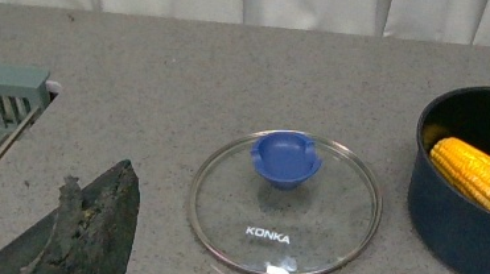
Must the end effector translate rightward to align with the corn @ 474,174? yes
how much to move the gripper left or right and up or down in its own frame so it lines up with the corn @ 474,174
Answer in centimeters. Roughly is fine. right 13 cm / down 21 cm
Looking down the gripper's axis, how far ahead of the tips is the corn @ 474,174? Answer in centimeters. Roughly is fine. about 25 cm
